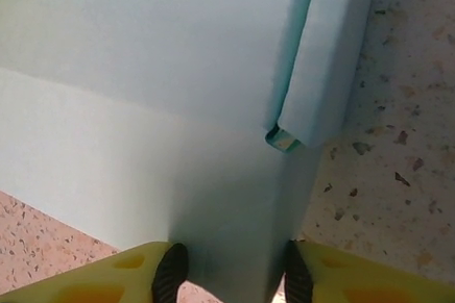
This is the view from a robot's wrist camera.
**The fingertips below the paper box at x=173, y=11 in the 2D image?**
yes

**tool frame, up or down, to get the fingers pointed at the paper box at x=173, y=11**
up

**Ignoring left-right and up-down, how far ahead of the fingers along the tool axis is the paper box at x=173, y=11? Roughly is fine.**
2 cm

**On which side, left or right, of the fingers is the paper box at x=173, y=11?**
left

